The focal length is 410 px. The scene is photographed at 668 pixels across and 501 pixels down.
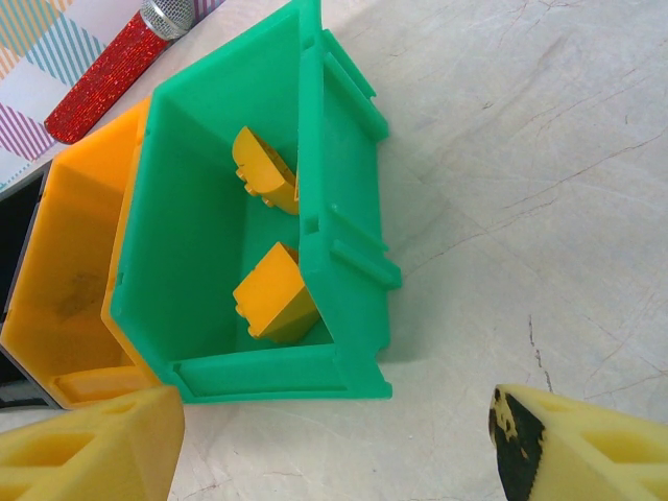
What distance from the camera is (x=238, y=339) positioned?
0.814 ft

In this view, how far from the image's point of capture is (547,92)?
19.4 cm

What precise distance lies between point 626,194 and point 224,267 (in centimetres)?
20.7

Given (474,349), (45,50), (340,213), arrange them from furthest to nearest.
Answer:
1. (45,50)
2. (474,349)
3. (340,213)

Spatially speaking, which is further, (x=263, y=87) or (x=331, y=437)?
(x=263, y=87)

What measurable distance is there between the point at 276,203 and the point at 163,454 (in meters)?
0.18

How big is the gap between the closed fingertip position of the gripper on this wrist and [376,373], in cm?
7.0

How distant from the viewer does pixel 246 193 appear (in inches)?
11.30

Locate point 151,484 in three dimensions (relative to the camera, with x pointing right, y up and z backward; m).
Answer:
(-0.034, -0.045, -0.079)

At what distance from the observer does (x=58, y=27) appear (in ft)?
1.45

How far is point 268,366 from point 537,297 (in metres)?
0.12

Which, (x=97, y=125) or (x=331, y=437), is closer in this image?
(x=331, y=437)

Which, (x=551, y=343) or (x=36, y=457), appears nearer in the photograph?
(x=36, y=457)

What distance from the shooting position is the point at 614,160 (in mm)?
169

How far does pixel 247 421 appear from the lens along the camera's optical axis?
0.23 m

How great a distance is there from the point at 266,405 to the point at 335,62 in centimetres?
18.1

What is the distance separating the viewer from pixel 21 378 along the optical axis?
322mm

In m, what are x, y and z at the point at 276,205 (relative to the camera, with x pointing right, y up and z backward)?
(-0.032, 0.028, -0.250)

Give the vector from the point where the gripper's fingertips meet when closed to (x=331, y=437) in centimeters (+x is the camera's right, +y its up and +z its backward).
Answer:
(0.0, -5.6, -10.8)

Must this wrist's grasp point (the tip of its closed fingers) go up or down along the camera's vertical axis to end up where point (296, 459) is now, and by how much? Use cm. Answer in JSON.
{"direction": "down", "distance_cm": 7.1}

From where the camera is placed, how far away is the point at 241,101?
24.3 cm

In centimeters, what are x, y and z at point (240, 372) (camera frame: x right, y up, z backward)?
(-4.1, -5.6, -18.9)

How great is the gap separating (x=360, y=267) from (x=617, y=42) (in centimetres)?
15.6

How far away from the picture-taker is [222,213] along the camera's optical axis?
0.858 feet

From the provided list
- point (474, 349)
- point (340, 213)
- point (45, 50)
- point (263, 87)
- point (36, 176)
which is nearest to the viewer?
point (340, 213)

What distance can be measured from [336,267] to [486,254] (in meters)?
0.08

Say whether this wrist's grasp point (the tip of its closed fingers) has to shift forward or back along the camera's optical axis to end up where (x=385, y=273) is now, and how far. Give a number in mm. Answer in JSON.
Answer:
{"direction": "forward", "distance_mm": 94}
